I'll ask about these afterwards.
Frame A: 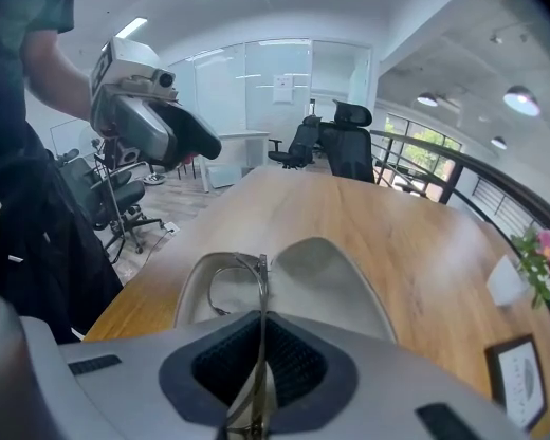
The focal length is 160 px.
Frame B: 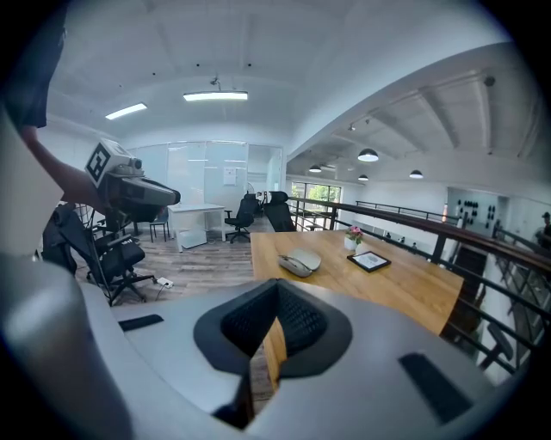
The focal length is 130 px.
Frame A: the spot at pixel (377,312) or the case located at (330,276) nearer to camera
The spot at pixel (377,312).
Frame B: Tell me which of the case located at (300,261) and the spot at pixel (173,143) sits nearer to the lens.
The case located at (300,261).
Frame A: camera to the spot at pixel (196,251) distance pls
0.205 m.
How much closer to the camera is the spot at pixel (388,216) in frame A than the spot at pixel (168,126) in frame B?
2.162 m.
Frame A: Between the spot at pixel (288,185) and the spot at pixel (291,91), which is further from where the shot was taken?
The spot at pixel (291,91).
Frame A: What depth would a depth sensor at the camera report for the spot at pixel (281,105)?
2.540 m.
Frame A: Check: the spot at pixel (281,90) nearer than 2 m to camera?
No.
